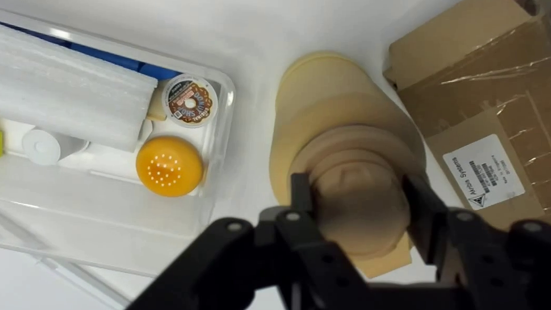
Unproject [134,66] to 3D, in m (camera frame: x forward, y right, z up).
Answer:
(0.318, -0.115, 0.072)

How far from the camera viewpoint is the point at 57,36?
285 millimetres

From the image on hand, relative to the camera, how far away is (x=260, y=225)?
0.420 ft

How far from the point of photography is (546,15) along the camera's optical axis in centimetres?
29.8

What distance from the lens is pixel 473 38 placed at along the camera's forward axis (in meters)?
0.32

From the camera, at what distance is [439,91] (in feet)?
1.13

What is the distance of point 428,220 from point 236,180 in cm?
32.8

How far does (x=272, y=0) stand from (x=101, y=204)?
0.28 metres

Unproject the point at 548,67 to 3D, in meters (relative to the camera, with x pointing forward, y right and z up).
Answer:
(0.314, 0.227, 0.072)

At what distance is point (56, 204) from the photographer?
406mm

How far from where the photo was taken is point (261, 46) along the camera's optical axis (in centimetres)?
38.9

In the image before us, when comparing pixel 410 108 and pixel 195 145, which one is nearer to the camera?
pixel 410 108

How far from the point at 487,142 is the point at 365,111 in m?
0.23

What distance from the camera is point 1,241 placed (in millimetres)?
363

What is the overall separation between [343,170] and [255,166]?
0.930ft

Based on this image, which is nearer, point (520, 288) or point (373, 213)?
point (520, 288)

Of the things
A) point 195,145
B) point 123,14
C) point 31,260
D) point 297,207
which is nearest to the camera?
point 297,207
